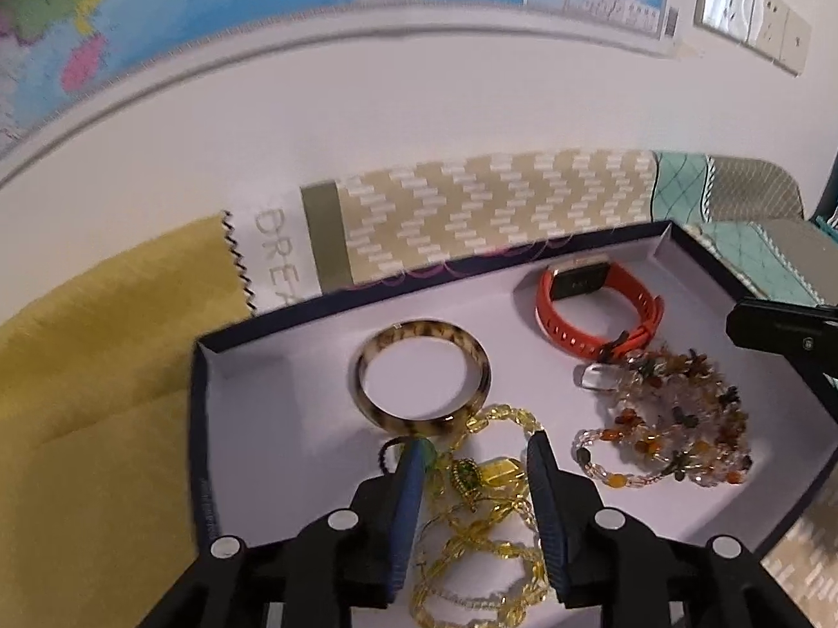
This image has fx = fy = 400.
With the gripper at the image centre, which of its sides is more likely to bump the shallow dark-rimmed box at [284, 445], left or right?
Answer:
left
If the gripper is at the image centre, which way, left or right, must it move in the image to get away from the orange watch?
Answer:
left
